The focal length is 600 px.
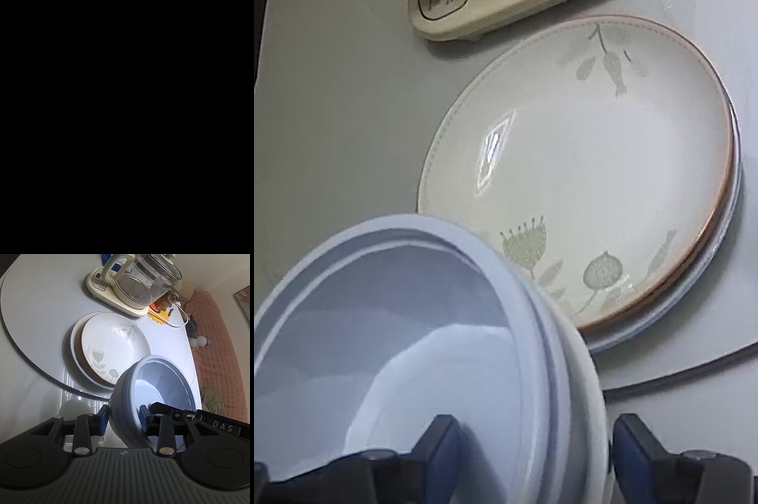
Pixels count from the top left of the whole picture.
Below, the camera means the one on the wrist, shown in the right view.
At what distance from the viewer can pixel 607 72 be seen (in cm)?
33.0

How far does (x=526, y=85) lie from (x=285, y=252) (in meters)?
0.280

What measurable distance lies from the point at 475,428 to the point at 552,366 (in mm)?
41

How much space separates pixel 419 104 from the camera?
1.538ft

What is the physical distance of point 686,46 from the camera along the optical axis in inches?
11.02

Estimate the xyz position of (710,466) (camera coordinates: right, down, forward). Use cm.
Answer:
(3.3, 3.5, 9.0)

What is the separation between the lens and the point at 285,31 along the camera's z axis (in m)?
0.689

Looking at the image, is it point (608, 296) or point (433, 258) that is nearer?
point (433, 258)

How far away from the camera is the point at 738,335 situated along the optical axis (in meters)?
0.275

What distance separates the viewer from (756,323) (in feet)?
0.895

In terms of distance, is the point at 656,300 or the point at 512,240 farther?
the point at 512,240

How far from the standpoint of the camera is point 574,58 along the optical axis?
1.108ft

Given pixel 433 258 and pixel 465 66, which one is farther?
pixel 465 66

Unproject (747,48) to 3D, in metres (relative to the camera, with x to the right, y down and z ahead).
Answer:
(0.140, -0.121, 0.320)

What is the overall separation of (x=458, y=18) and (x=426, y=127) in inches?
3.44

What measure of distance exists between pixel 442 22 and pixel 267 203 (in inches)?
10.06

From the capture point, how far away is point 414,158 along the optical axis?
44.9 centimetres
